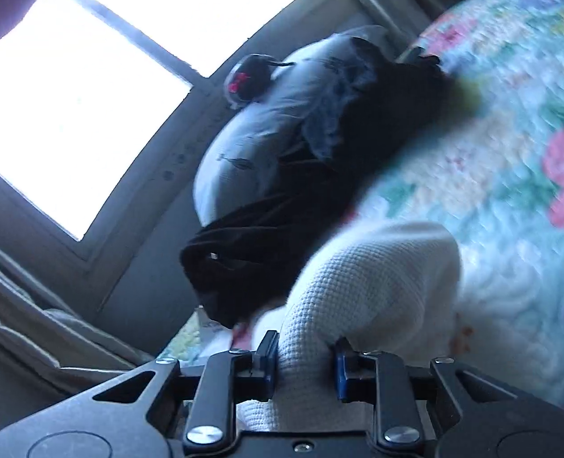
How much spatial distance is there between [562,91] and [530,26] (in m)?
0.240

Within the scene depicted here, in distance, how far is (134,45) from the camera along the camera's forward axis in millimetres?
946

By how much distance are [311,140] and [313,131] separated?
0.092 ft

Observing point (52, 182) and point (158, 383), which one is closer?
point (158, 383)

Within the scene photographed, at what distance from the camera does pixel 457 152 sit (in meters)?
0.347

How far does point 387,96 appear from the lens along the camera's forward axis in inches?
16.42

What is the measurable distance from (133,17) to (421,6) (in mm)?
1011

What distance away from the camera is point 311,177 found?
1.621 ft

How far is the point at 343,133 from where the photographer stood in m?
0.465

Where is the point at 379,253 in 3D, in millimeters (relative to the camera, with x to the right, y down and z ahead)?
(39, 9, 131)

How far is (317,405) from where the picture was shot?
4.20 inches

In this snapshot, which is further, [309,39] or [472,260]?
[309,39]

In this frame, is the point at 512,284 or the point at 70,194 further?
the point at 70,194

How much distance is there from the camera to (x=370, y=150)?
1.519 feet

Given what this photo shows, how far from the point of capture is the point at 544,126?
0.826ft

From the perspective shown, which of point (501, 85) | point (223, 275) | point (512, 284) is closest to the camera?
point (512, 284)

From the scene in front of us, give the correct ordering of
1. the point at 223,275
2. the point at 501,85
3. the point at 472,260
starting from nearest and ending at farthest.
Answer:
the point at 472,260, the point at 501,85, the point at 223,275

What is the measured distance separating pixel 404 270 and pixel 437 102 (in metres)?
0.429

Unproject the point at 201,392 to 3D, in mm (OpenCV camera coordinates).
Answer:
(-20, 38, 70)

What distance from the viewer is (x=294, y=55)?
0.873 metres

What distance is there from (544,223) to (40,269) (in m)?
1.302

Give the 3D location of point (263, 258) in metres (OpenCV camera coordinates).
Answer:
(-0.027, 0.044, 0.489)

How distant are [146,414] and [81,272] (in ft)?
3.822
